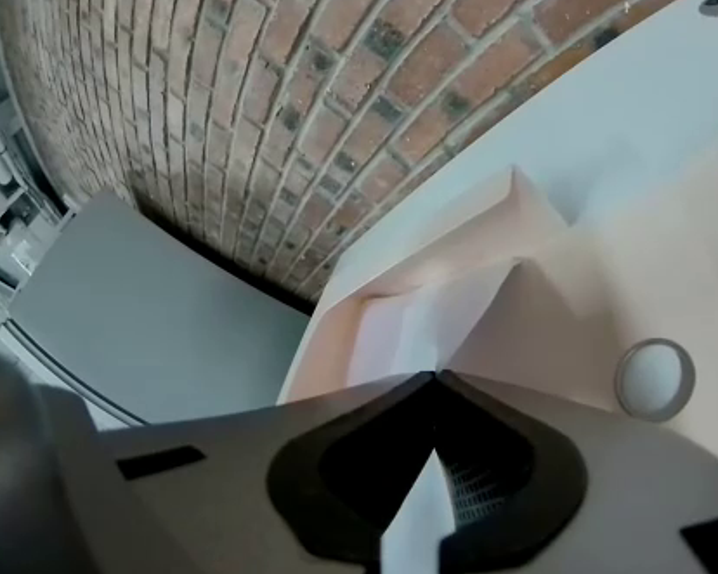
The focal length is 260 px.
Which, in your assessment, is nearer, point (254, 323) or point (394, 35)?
point (394, 35)

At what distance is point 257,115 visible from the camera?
387mm

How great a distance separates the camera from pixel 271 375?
81.3 centimetres

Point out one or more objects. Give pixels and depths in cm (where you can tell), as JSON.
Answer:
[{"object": "sheet", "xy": [403, 313]}, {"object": "small round disc", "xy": [652, 380], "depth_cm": 5.2}]

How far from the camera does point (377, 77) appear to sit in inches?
10.58

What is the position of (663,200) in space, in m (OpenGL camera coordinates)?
(0.133, 0.035, -0.061)

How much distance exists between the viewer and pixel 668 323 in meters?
0.052

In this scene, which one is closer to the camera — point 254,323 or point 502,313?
point 502,313

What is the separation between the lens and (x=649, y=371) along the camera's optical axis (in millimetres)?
55

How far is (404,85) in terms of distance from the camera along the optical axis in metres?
0.265

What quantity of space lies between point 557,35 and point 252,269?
1.021 metres

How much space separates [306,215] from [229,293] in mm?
429

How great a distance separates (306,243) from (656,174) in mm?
671

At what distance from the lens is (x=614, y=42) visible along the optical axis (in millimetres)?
101

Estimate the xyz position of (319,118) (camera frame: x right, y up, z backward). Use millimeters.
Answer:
(-71, 247, -354)

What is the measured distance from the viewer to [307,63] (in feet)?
0.929

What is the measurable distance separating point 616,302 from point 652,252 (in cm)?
2.8

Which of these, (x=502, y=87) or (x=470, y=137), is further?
(x=470, y=137)
